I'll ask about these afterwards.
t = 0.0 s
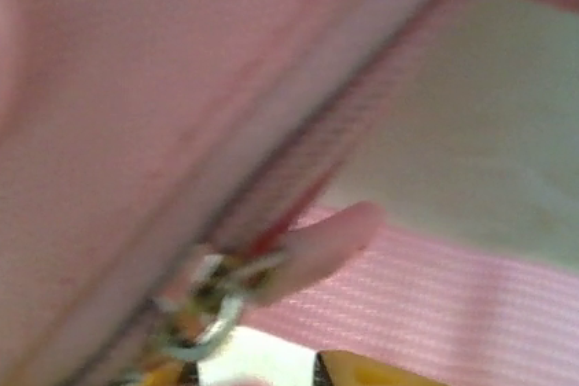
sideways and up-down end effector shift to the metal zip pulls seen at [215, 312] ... 0.6 cm left, 2.1 cm up.
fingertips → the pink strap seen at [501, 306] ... 4.6 cm.
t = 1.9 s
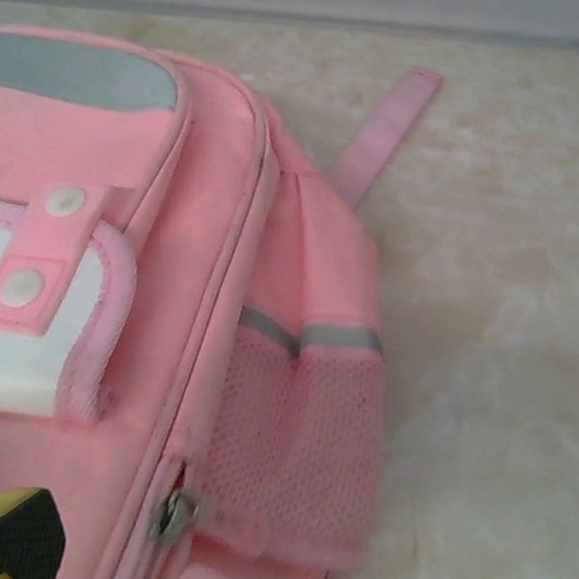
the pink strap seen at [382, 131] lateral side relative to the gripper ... Right.
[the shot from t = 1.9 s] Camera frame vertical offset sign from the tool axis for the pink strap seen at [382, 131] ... Up.
